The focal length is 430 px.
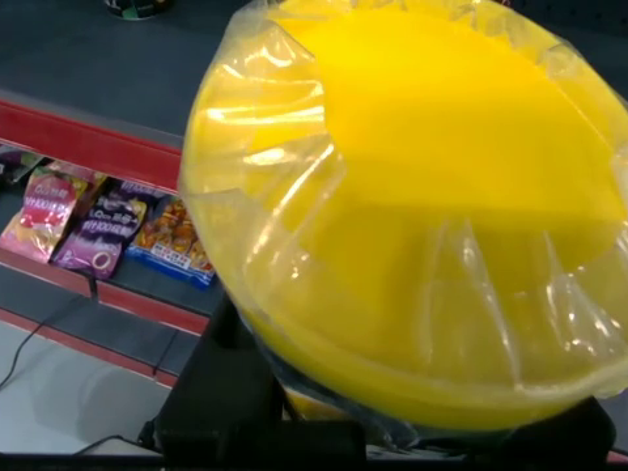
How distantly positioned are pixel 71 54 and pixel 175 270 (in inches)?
15.34

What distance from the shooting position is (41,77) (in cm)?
38.0

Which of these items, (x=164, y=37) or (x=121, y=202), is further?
(x=121, y=202)

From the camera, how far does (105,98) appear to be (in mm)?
364

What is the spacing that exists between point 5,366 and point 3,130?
102.2 cm

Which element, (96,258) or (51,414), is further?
(51,414)

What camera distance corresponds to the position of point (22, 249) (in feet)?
2.539

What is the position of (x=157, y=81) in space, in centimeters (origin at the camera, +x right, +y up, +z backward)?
(-13.5, 13.3, -37.6)

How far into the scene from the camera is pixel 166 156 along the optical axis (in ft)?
1.104

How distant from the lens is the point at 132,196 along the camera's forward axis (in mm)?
810

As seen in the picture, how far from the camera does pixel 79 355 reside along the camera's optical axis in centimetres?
114.2

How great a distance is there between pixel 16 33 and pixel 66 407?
0.974 metres

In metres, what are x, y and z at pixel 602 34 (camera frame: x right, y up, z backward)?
(0.298, 0.208, -0.435)

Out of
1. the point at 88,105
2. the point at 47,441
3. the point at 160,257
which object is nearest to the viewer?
the point at 88,105

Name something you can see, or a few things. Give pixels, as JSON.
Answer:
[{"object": "wrapped can", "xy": [431, 195]}]

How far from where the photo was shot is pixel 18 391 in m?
1.109

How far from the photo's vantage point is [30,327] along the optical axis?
1123 mm

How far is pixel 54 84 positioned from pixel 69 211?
46.8 cm
